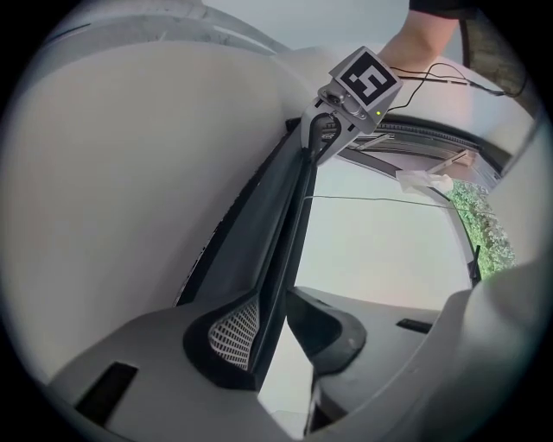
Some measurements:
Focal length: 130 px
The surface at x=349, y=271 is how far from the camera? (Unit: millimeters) 231 mm.
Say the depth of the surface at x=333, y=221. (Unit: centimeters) 30.1 cm.
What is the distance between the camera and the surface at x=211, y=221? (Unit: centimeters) 19.8 cm.
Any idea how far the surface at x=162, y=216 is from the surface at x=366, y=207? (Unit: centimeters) 44.7 cm.
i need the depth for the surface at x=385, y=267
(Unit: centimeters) 23.2 cm.
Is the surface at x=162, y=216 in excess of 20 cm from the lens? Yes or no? No.
